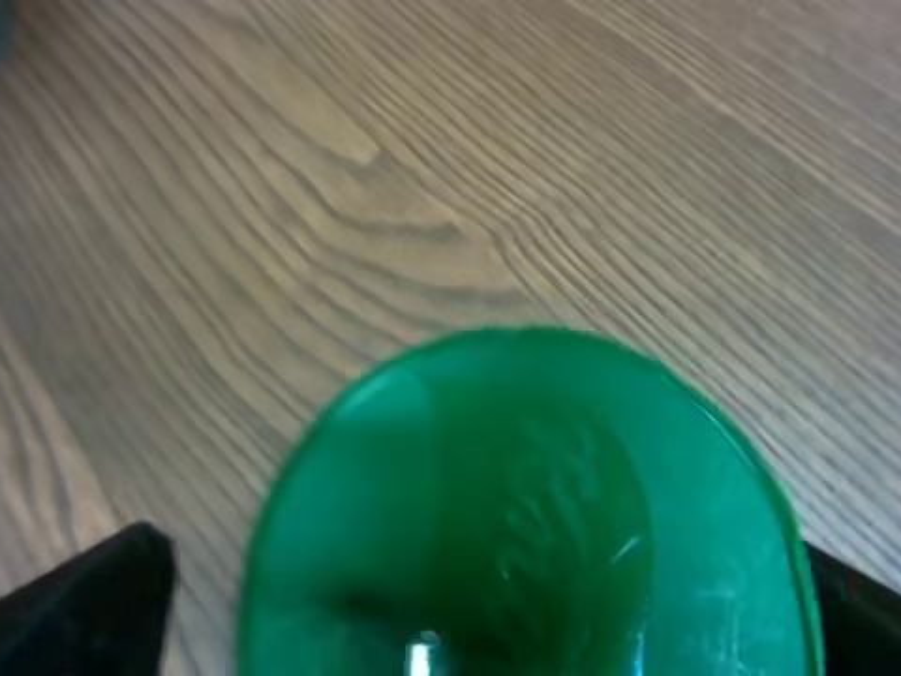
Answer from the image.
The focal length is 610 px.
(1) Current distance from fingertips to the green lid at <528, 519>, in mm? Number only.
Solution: 31
